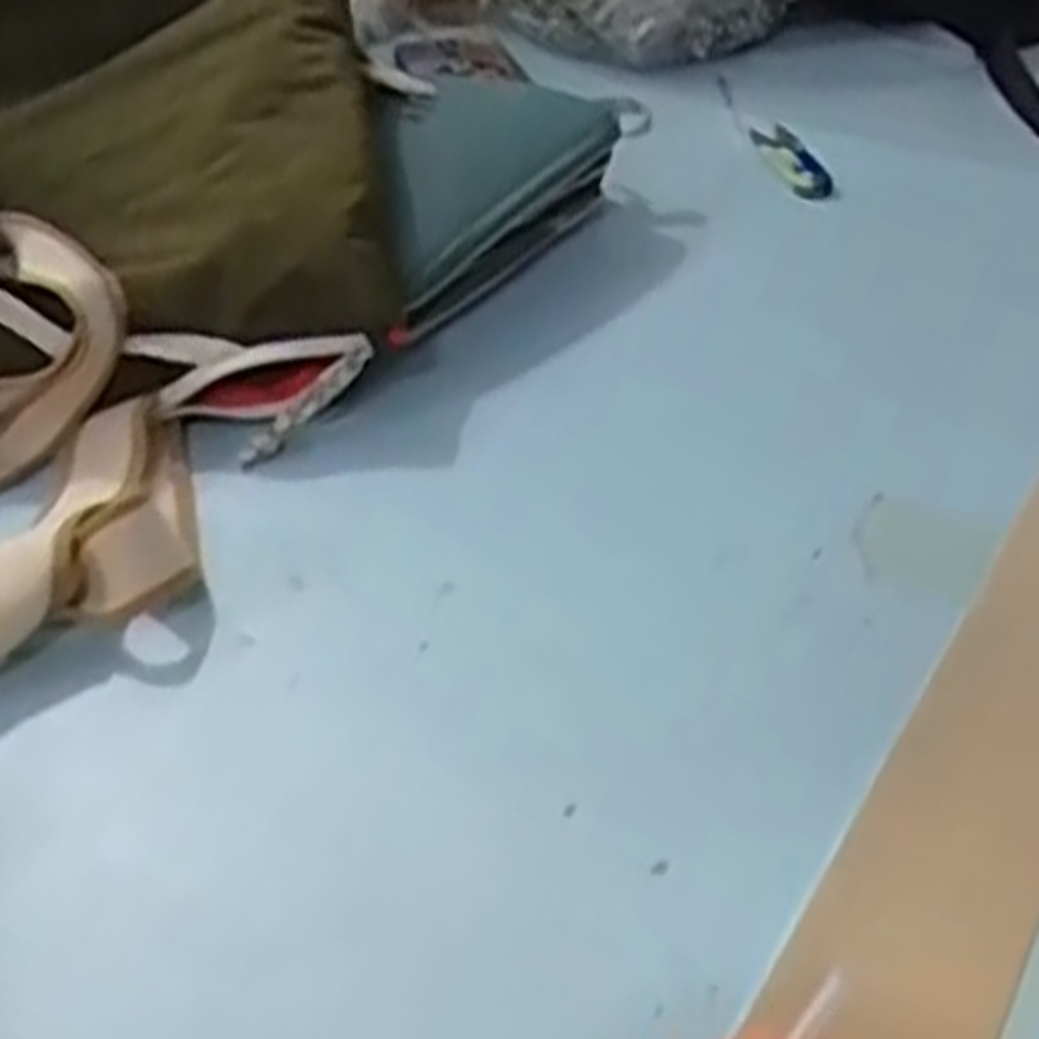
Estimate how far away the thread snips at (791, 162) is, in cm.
87.4
